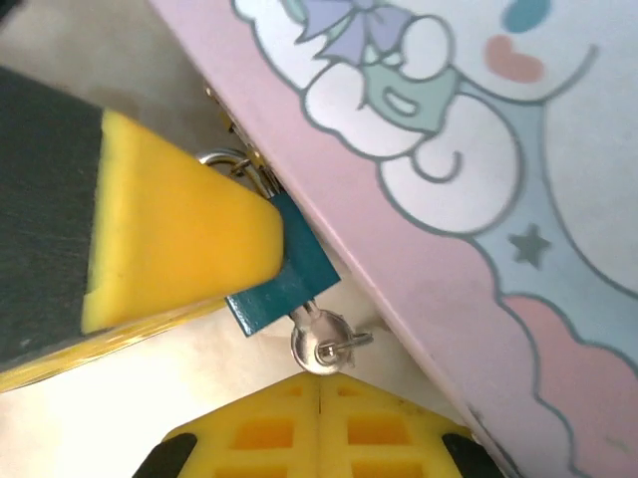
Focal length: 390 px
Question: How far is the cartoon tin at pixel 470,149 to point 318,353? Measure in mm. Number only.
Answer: 55

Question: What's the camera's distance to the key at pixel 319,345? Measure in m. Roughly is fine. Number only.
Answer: 0.09

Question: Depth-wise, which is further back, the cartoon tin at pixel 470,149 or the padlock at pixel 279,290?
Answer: padlock

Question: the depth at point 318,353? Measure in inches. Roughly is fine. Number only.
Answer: 4

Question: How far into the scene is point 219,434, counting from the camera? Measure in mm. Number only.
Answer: 65

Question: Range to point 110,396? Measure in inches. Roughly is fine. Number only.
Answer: 5

